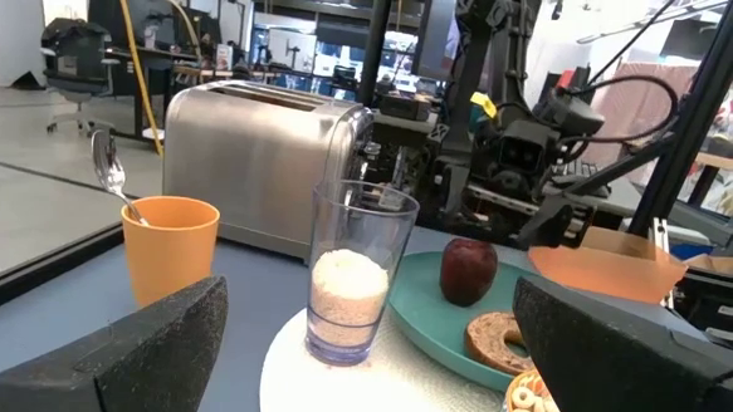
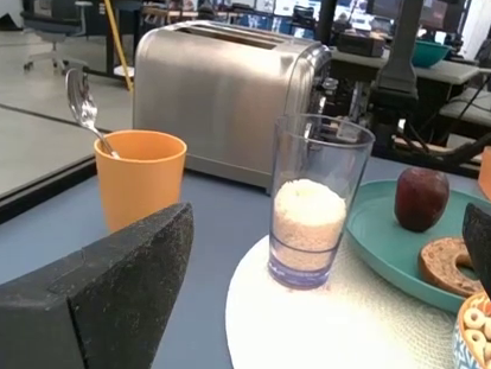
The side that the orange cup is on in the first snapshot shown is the left.
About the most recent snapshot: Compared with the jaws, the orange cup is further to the left in the image.
